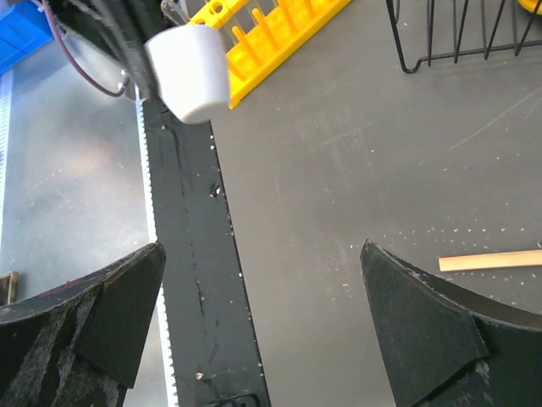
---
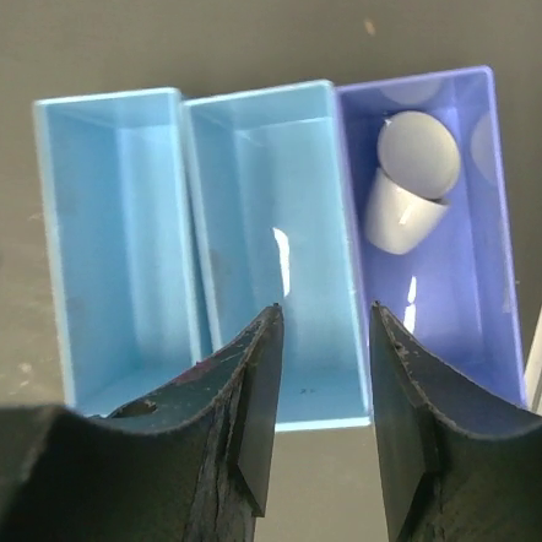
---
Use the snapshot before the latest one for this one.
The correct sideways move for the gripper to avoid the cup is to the right.
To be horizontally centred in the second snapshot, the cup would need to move left.
